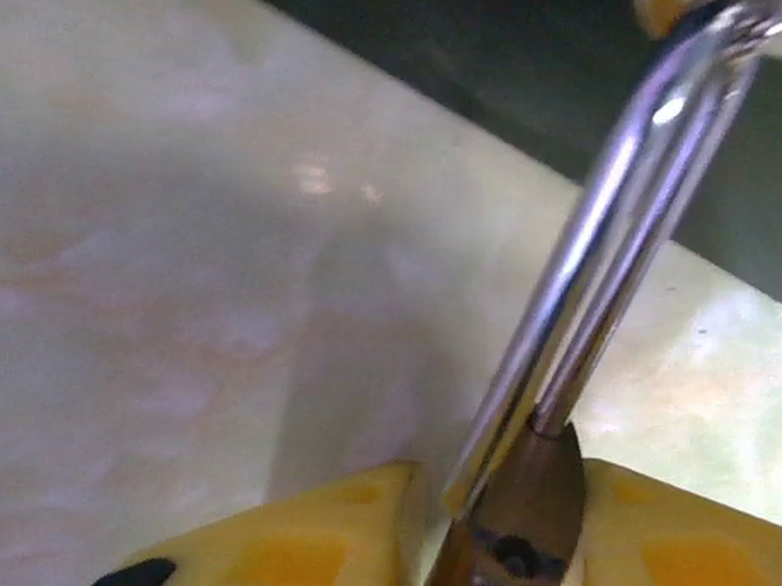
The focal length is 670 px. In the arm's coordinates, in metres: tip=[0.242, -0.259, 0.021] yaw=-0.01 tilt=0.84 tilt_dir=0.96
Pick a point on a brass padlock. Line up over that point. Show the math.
Brass padlock: pixel (508, 552)
Where the gripper would land: (489, 454)
Offset right in the picture: about -0.012 m, ignoring height (the point only appears right of the landing spot because of the viewpoint)
Offset up in the picture: about -0.006 m
Picture right, in the arm's axes = (cos(yaw), sin(yaw)) = (cos(-0.01), sin(-0.01)) = (1.000, -0.010)
Picture up, in the arm's axes = (-sin(yaw), cos(yaw)) = (0.010, 1.000)
Move = offset right * picture right + offset up * picture up = -0.012 * (1.000, -0.010) + (-0.006) * (0.010, 1.000) = (-0.012, -0.006) m
New position = tip + move = (0.242, -0.259) + (-0.012, -0.006) = (0.230, -0.265) m
Distance to move = sqrt((-0.012)^2 + (-0.006)^2) = 0.013 m
Lined up before the move (within 0.02 m)? 0.013 < 0.02, so yes
